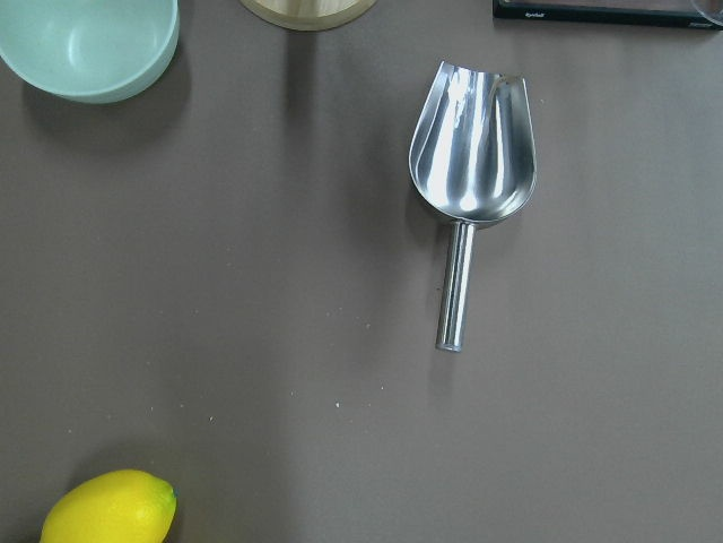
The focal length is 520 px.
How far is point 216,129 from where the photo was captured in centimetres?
42.9

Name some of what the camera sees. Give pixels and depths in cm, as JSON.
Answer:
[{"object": "metal scoop", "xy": [473, 153], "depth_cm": 41.3}]

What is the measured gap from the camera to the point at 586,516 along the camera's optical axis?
0.406m

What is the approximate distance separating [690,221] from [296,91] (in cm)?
34.8

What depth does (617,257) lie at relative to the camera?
43.2 centimetres

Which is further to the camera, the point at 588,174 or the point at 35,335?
the point at 588,174

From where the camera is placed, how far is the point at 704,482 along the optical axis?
41.3 centimetres

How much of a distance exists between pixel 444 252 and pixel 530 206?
8.2cm

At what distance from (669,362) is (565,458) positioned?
116mm

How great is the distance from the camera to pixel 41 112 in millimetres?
424

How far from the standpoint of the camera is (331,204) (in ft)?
1.399

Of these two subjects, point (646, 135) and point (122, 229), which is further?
point (646, 135)

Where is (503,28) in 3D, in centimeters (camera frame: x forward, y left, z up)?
(45.1, -12.1, 20.8)

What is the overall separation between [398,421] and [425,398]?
1.09 inches

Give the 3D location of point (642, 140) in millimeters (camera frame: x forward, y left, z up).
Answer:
(444, -238, 110)

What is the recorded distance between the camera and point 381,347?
1.361ft

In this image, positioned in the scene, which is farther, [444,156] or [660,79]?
[660,79]

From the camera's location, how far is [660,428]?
1.368 ft
